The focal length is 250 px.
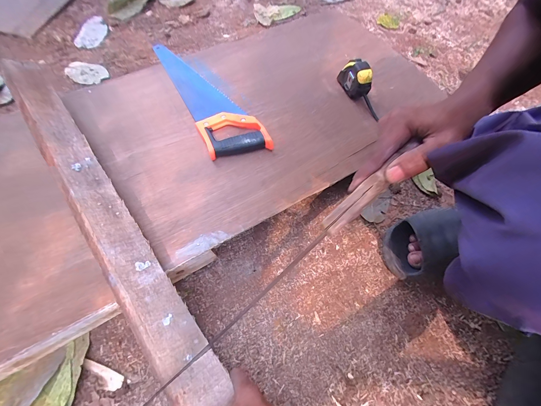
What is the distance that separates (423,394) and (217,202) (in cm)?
44.0

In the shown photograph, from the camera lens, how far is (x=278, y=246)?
1.567 feet

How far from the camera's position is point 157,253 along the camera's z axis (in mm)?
395

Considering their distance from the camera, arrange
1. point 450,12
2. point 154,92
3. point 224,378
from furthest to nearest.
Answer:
point 450,12, point 154,92, point 224,378

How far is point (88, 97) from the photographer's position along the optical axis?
1.794 feet

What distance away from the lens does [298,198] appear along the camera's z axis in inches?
17.57

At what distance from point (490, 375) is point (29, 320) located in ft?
2.288

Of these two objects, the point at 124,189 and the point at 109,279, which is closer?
the point at 109,279

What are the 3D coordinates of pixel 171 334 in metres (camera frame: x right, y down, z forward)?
(-0.123, 0.163, 0.307)

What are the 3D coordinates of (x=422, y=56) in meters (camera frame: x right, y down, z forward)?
(0.479, -0.461, 0.779)

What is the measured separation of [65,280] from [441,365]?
23.84 inches

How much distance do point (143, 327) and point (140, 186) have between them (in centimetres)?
25.0

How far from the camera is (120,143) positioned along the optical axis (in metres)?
0.496

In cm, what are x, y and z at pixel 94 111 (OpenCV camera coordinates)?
(-37.6, -19.7, 52.8)

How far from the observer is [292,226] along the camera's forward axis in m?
0.496

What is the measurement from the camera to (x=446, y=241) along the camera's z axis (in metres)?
0.438

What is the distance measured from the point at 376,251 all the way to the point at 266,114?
0.357m

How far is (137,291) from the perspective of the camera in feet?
1.049

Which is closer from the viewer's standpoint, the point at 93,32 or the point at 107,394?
the point at 107,394

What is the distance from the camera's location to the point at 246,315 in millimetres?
421

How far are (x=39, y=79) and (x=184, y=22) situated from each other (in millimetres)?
576

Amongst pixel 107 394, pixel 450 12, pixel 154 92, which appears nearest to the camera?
pixel 107 394

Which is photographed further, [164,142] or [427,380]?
[164,142]
